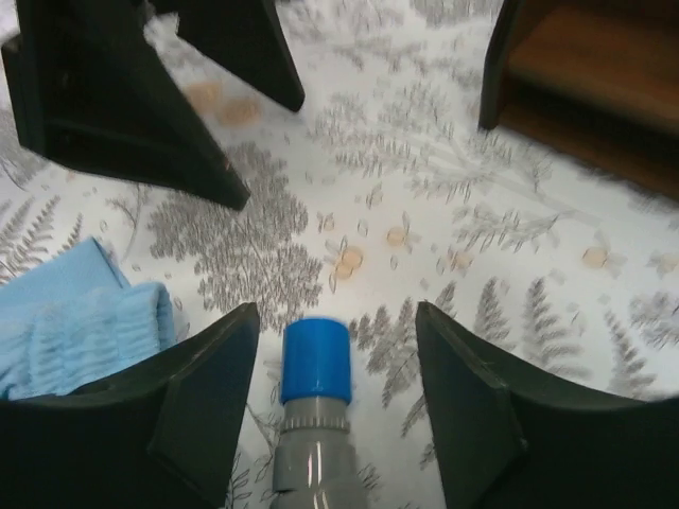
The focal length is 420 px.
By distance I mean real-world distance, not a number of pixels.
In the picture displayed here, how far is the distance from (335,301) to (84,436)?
0.146 m

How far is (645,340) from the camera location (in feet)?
0.528

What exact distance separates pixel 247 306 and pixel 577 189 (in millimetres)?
166

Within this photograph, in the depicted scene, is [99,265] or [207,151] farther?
[99,265]

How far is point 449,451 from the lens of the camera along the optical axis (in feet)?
0.355

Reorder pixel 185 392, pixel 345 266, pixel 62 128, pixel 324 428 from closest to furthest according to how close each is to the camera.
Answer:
1. pixel 185 392
2. pixel 324 428
3. pixel 62 128
4. pixel 345 266

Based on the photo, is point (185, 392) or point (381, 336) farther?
point (381, 336)

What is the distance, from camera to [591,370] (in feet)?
0.523

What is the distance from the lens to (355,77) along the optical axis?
0.891ft

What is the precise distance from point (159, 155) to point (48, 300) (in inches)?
4.16

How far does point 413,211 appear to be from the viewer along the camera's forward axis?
0.211 metres

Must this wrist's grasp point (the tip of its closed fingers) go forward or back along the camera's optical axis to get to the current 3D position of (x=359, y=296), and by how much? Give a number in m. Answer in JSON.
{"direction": "forward", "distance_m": 0.044}

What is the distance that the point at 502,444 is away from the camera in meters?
0.072

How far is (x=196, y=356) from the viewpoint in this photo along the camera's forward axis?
0.309 ft

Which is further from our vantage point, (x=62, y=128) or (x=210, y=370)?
(x=62, y=128)

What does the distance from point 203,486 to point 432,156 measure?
0.189m

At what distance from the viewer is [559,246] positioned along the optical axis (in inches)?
7.37

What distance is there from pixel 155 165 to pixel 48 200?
14.4 centimetres

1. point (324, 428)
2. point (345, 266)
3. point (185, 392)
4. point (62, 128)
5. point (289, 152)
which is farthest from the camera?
point (289, 152)

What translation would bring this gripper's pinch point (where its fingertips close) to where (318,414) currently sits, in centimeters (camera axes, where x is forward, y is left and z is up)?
(-1.1, 0.6, -3.2)

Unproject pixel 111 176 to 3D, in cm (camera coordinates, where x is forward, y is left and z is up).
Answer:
(17.2, 9.5, 3.4)

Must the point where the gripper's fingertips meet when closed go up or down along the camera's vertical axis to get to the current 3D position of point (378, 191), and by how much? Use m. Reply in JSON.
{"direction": "up", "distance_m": 0.055}

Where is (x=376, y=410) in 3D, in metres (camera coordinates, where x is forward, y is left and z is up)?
(0.166, -0.014, -0.061)

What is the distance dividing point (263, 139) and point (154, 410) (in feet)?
0.701

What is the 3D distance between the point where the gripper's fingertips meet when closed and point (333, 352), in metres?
0.015

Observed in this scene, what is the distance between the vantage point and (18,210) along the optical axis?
268mm

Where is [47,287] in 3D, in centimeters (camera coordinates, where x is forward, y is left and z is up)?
(21.3, 15.1, -1.5)
